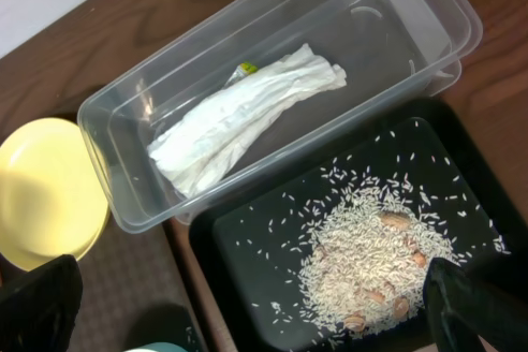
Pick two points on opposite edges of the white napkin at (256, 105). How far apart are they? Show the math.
Physical span ~ 19.4 cm
Edge pixels: (165, 175), (320, 57)
Span in the image = sqrt((320 - 165)**2 + (175 - 57)**2) = 195 px
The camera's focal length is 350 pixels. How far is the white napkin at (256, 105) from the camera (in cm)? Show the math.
Distance = focal length * physical span / span in the image = 350 * 19.4 / 195 = 34.8 cm
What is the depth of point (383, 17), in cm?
34.9
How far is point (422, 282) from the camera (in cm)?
31.9
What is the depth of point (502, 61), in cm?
32.5
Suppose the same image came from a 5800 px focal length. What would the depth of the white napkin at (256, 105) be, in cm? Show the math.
Distance = focal length * physical span / span in the image = 5800 * 19.4 / 195 = 577.0 cm
